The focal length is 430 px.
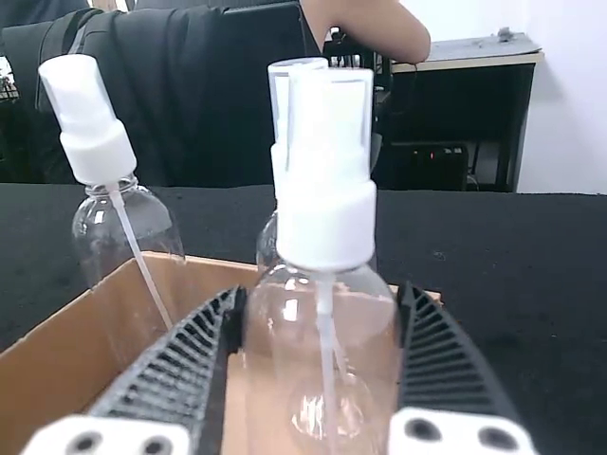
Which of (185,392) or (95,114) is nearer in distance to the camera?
(185,392)

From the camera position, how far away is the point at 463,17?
1.677 m

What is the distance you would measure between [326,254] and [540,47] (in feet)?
5.857

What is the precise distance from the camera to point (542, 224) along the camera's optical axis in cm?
27.8

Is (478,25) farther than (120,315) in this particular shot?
Yes

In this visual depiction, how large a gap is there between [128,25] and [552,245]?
1.753ft

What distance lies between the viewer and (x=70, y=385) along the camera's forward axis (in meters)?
0.192

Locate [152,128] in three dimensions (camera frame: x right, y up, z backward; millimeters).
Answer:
(-202, 132, -601)

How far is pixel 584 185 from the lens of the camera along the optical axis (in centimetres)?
166.3

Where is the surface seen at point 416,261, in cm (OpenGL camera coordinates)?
(7.2, -2.3, -25.7)

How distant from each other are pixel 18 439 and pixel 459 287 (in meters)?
0.217

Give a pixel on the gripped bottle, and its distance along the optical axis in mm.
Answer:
[321,323], 110 mm

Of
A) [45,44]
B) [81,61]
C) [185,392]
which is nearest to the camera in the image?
[185,392]

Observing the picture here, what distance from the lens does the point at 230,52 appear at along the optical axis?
0.578 meters

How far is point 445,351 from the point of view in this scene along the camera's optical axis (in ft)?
0.318

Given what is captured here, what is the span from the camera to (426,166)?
1.553m

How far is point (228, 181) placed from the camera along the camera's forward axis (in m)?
0.678

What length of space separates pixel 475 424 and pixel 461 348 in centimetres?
2.2
